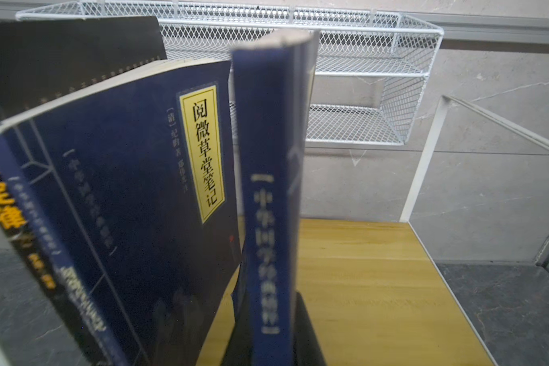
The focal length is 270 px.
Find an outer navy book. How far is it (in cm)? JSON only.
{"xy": [114, 162], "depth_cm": 12.7}
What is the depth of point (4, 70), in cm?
9.0
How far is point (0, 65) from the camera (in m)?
0.090
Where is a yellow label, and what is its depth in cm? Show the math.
Location: (197, 102)
Endpoints: (197, 90), (207, 218)
Apparent size = sqrt((207 - 197)^2 + (218 - 90)^2) = 128 px
True size ≈ 9.0 cm
Distance from the camera = focal length * true size / apparent size = 270 * 9.0 / 128 = 19.0 cm
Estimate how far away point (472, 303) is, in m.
0.486
